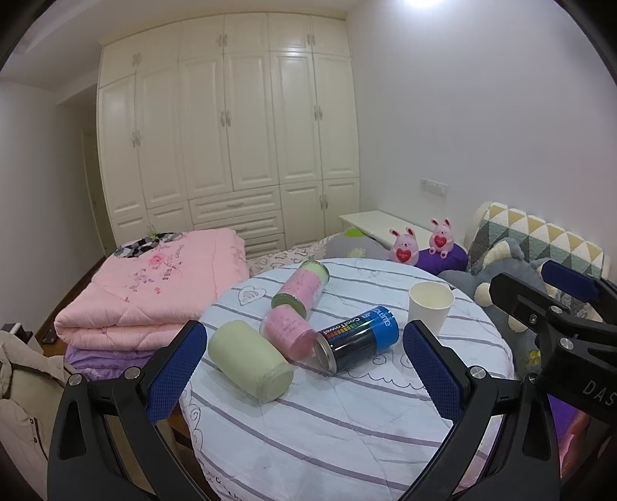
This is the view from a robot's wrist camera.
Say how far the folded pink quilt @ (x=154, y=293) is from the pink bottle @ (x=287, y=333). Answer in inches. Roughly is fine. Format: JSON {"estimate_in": 29}
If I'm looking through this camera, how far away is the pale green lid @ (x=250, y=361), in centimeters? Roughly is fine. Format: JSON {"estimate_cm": 26}
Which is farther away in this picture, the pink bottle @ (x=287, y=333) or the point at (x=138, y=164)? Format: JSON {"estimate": "point at (x=138, y=164)"}
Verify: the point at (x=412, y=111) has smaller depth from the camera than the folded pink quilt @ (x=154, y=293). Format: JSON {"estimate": false}
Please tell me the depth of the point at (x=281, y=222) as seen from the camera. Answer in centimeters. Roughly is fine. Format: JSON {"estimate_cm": 208}
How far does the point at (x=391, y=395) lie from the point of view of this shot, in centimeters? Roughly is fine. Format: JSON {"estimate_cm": 25}
